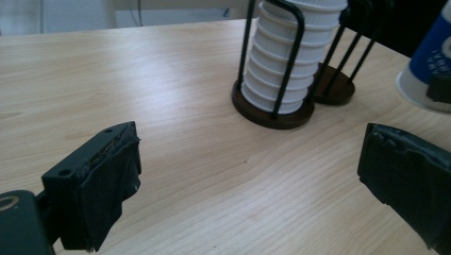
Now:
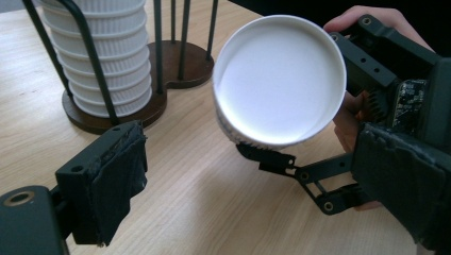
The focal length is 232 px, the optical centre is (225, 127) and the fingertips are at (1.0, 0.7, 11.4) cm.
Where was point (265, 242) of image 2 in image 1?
out of view
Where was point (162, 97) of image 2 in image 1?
[310, 106]
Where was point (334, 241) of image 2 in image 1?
out of view
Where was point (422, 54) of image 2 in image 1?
out of view
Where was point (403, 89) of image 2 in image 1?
out of view
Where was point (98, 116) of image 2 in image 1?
[261, 109]
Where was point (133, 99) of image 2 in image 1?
[293, 101]
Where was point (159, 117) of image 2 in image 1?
[305, 122]
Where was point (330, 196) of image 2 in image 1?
out of view
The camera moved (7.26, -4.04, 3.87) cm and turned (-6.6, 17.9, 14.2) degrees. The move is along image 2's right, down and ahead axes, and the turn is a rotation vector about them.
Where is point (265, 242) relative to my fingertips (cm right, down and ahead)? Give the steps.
Same point in image 1: out of view, so can't triangulate
Depth ~ 18.3 cm
Right of the camera = (x - centre x) * depth / focal length = (265 - 225) * 18.3 / 232 = 3.2 cm
Down from the camera = (y - centre y) * depth / focal length = (242 - 127) * 18.3 / 232 = 9.1 cm
From the fingertips = (right, down, depth) - fingertips = (3.2, 9.1, 18.3) - (1.0, 0.7, 11.4) = (2.2, 8.4, 6.9) cm
Between the fingers? no
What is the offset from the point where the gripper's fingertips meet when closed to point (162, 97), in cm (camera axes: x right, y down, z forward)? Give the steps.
Same point in image 1: (310, 106)
Lens distortion: small
Corrected for the turn = (310, 106) rotated by (6.6, -17.9, -14.2) degrees = (225, 70)
Parallax in x = 225 - 162 = 63 px
Pixels from centre = 225 - 225 = 0 px
Depth = (focal length * move right - pixels from centre * move ahead) / parallax = (232 * 7.26 - 0 * 3.87) / 63 = (1684.32 - 0) / 63 = 1684.32 / 63 = 26.7 cm
Right of the camera = (x - centre x) * depth / focal length = (162 - 225) * 26.7 / 232 = -7.3 cm
Down from the camera = (y - centre y) * depth / focal length = (97 - 127) * 26.7 / 232 = -3.5 cm
From the fingertips = (right, down, depth) - fingertips = (-7.3, -3.5, 26.7) - (1.0, 0.7, 11.4) = (-8.3, -4.2, 15.3) cm
Between the fingers? no
